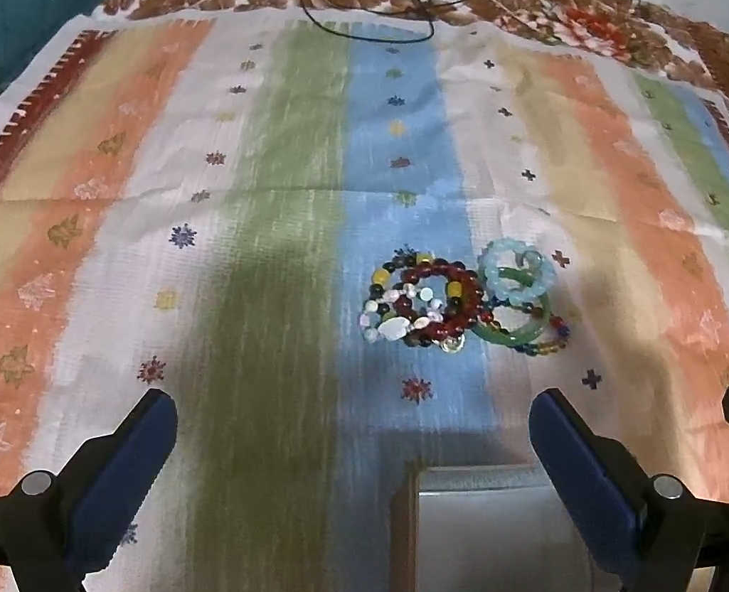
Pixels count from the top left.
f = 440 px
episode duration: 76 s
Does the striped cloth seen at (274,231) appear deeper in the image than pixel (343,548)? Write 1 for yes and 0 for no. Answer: 1
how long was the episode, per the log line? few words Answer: 76 seconds
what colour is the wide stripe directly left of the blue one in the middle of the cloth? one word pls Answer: Green
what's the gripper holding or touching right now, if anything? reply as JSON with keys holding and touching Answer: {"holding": null, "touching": null}
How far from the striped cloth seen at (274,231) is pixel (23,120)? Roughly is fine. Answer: 43 cm
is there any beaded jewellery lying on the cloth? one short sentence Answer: Yes, a pile of beaded bracelets is lying on the cloth.
